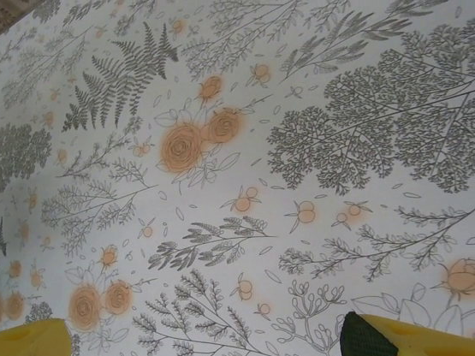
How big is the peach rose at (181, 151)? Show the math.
Real span ≈ 4.1 cm
Edge pixels: (181, 126), (181, 171)
Span in pixels = 171 - 126 = 45 px
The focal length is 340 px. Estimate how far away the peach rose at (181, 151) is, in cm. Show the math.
Depth = focal length × real span / span in pixels = 340 × 4.1 / 45 = 31.0 cm
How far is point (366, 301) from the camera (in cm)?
20.2
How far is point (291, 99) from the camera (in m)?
0.248
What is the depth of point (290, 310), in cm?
22.3
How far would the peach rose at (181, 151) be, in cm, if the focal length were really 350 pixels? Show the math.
Depth = focal length × real span / span in pixels = 350 × 4.1 / 45 = 31.9 cm
